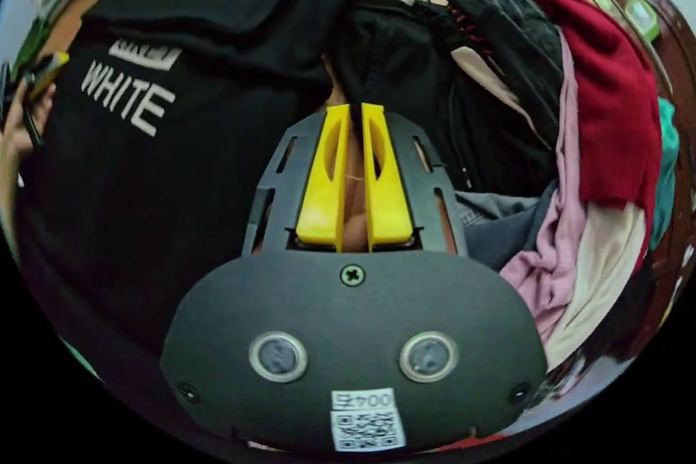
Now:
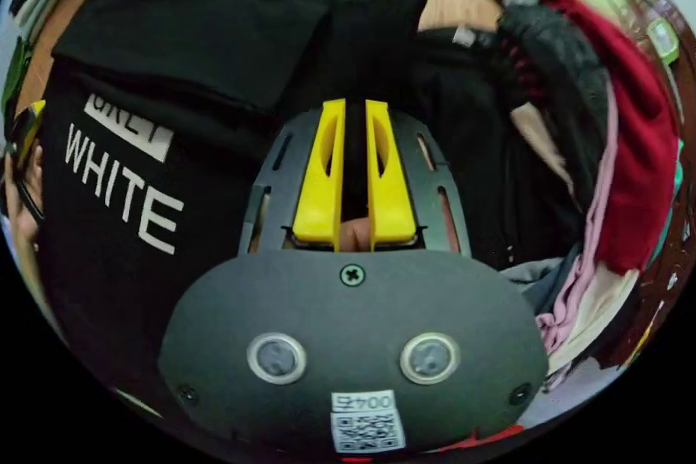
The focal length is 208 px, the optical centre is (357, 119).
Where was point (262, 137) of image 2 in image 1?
[242, 51]
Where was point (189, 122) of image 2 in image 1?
[194, 45]
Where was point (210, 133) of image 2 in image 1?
[207, 51]
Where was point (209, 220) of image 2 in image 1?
[192, 111]
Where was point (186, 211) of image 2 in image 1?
[177, 102]
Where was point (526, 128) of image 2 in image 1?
[468, 65]
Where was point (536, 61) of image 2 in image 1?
[470, 12]
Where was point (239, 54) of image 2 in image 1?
[234, 7]
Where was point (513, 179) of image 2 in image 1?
[458, 104]
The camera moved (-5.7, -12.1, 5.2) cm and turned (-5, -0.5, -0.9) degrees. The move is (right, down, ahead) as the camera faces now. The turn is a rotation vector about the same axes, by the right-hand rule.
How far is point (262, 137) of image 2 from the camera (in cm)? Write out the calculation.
Same point in image 1: (242, 51)
Lens distortion: too large to triangulate
Estimated depth ≈ 17.0 cm
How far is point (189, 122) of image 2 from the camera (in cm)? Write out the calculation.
Same point in image 1: (194, 45)
Lens distortion: too large to triangulate
Estimated depth ≈ 15.7 cm
